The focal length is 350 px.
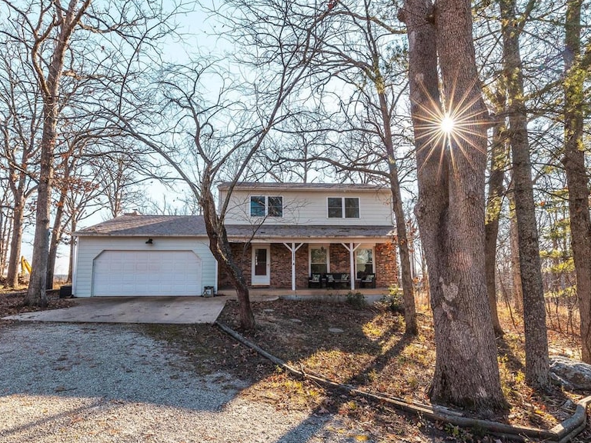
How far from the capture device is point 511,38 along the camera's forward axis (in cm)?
580

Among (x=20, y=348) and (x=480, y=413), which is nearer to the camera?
(x=480, y=413)

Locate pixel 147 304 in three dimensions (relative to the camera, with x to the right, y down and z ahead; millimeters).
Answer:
(-4703, 2644, 10738)

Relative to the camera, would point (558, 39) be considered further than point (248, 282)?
No

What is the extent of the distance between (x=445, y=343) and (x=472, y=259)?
1.09 m

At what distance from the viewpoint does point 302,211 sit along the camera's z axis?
50.1 ft

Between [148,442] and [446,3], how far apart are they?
600cm

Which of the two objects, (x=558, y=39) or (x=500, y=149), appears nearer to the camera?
(x=558, y=39)

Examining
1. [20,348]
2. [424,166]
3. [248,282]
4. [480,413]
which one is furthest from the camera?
[248,282]

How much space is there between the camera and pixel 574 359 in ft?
23.3

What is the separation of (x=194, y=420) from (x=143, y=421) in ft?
1.73

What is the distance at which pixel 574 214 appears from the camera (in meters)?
7.26

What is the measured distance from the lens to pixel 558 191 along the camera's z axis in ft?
23.7

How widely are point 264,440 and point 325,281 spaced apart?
11027 mm

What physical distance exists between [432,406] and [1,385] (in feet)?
17.7

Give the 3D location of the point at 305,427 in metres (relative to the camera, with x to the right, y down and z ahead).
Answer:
(0.10, 2.21, 3.74)

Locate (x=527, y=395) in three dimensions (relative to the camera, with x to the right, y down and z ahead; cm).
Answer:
(342, 259, 537)

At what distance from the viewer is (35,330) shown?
278 inches

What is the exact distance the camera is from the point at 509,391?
5.22 meters

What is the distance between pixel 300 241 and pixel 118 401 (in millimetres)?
9844

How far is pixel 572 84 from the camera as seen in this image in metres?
4.83

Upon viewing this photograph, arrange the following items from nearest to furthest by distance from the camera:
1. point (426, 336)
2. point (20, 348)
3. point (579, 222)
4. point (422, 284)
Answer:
1. point (20, 348)
2. point (579, 222)
3. point (426, 336)
4. point (422, 284)

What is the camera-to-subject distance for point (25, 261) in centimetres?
1981
